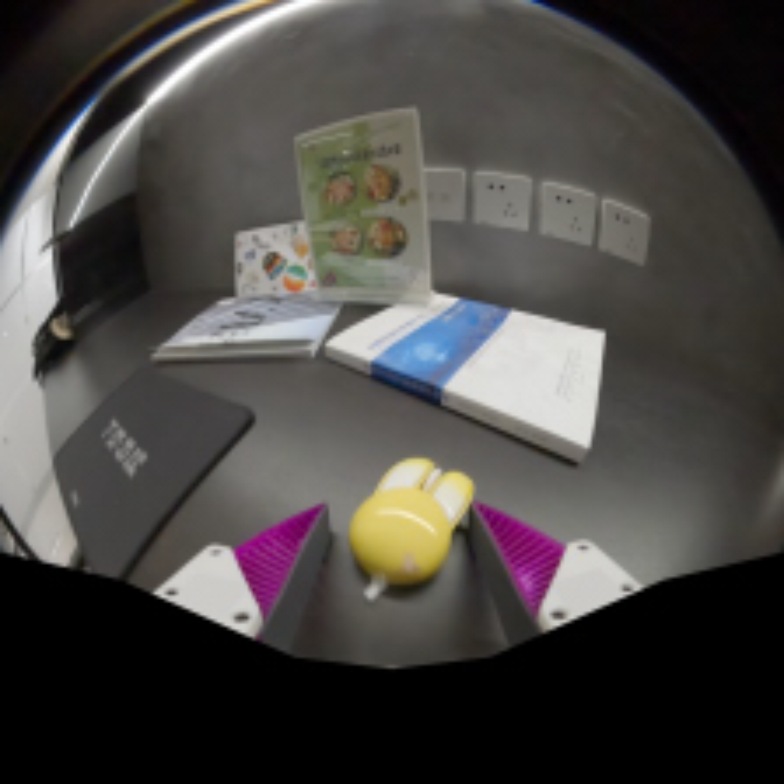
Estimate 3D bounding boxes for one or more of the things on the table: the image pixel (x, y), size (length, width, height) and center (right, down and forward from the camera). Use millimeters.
- yellow computer mouse: [404, 530]; [90, 53, 50]; [11, 80, 168] mm

